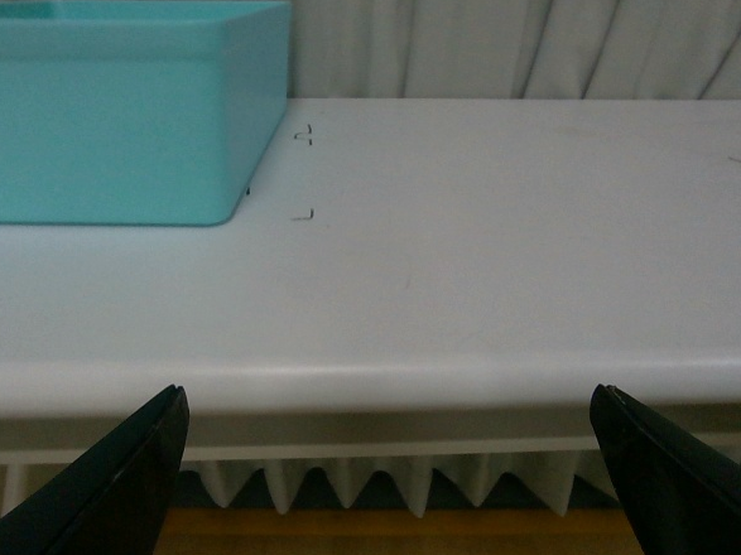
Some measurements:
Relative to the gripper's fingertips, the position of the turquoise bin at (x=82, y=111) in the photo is higher.
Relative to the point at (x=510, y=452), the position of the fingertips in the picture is higher.
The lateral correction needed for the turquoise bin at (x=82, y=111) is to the left.
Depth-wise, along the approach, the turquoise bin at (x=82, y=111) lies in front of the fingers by 0.209 m.
